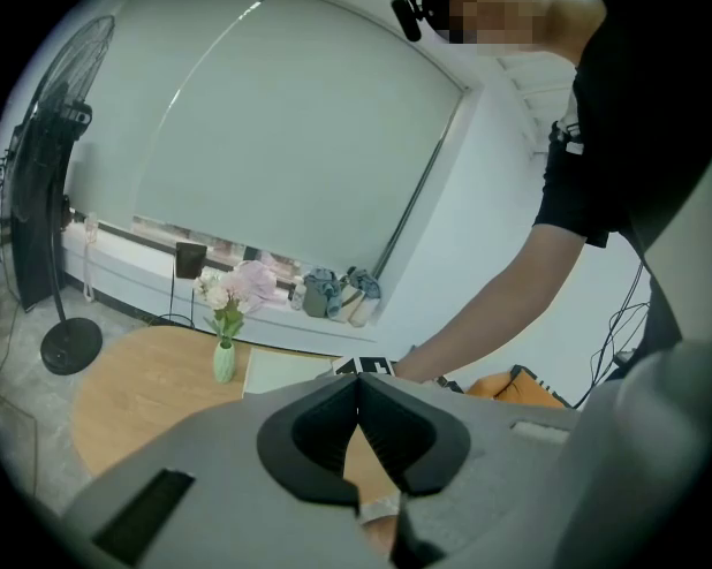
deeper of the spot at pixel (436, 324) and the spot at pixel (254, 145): The spot at pixel (436, 324)
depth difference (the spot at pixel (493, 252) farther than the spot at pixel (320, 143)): 46.0 cm
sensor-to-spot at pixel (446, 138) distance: 102.9 cm
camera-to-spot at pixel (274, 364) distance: 44.9 cm
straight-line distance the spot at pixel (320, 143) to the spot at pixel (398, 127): 56.6 cm
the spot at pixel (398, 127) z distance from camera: 95.3 cm
